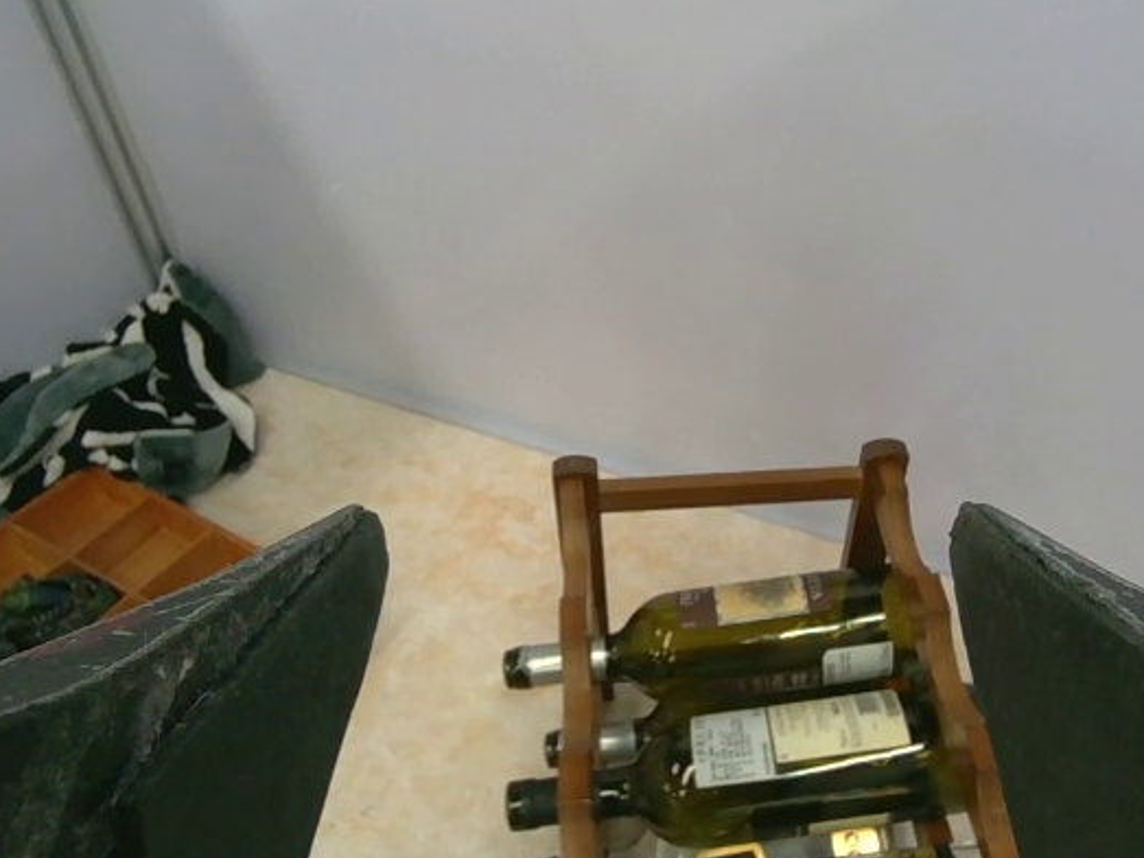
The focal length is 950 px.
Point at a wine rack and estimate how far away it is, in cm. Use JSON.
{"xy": [865, 482], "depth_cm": 63.1}
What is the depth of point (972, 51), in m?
0.620
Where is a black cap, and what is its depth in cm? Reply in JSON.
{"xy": [528, 793], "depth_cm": 56.4}
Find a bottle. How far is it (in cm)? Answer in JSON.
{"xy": [742, 775], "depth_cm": 53.5}
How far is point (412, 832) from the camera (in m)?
0.694
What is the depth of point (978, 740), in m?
0.478
